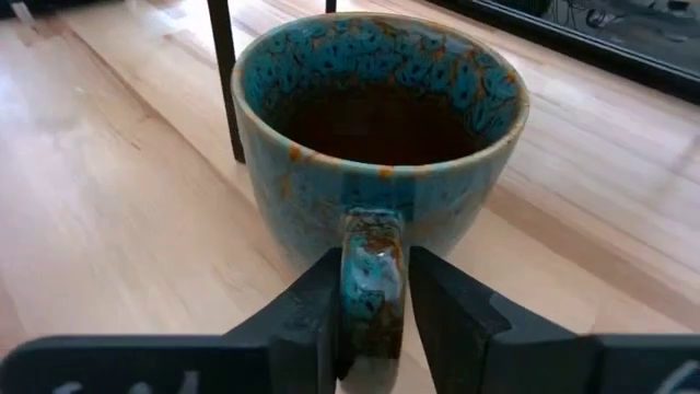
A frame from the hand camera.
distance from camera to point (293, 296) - 7.2 cm
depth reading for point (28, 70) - 31.8 cm
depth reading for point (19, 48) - 34.2 cm
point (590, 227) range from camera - 23.1 cm
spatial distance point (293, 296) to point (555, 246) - 20.3 cm
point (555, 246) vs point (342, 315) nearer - Point (342, 315)
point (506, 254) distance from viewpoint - 21.3 cm
